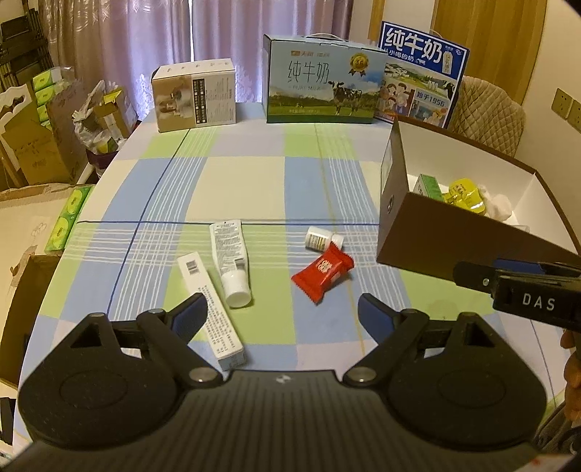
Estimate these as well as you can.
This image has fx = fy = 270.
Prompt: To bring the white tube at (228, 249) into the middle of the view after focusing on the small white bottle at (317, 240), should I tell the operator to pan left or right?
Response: Left

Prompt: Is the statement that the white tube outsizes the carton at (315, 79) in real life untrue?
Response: Yes

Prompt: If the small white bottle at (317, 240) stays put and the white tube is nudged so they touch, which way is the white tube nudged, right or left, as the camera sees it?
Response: Right

